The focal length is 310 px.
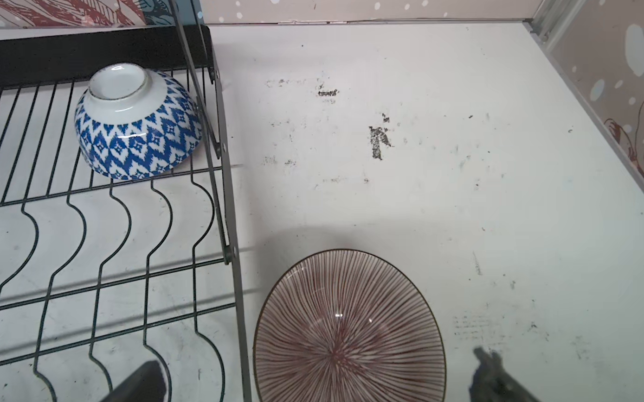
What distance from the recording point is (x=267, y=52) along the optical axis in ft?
1.414

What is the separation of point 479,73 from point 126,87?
428 millimetres

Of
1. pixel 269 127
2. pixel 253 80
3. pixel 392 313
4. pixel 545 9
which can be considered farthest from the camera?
pixel 545 9

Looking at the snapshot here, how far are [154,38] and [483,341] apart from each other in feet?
1.394

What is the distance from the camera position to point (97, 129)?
26.1 centimetres

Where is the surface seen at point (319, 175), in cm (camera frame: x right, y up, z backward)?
(-0.2, 2.5, -33.3)

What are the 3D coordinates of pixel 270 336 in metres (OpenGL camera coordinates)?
(-0.031, -0.077, -0.190)

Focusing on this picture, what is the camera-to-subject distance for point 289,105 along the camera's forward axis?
383 mm

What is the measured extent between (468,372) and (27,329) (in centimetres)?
33.9

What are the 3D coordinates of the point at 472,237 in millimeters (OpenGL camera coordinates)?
(147, -33, -308)

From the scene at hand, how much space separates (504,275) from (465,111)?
0.202m

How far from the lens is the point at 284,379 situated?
0.195 metres

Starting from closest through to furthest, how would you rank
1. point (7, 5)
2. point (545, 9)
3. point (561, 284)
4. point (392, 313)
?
point (392, 313) < point (561, 284) < point (7, 5) < point (545, 9)

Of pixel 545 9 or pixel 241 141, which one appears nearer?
pixel 241 141

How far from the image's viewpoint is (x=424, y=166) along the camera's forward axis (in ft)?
1.143

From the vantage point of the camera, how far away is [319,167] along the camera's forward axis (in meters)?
0.338

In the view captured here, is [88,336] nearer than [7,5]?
Yes

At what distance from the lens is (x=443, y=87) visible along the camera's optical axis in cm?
41.7

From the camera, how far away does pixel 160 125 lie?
0.273 meters

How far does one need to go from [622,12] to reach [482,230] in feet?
1.270

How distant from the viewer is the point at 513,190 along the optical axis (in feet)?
1.114

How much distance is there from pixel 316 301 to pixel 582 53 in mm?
566

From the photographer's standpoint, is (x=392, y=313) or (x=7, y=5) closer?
(x=392, y=313)
